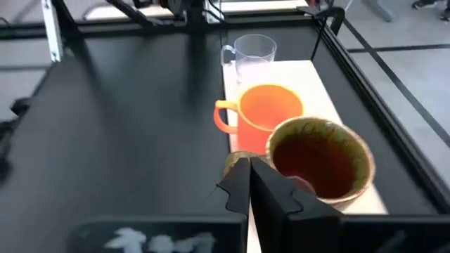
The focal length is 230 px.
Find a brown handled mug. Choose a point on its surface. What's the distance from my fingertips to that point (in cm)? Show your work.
Where the fingertips would meet: pixel (248, 166), depth: about 10.9 cm
Brown handled mug: pixel (320, 158), depth: about 27.1 cm
Forward = object depth - fingertip depth = 27.1 - 10.9 = 16.2 cm
Right of the fingertips: about 10.1 cm
Down from the fingertips: about 1.9 cm
Total distance = sqrt(forward^2 + right^2 + down^2) = sqrt(16.2^2 + 10.1^2 + 1.9^2) = 19.2 cm
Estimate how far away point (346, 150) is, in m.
0.246
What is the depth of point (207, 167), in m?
0.392
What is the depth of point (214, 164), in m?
0.395
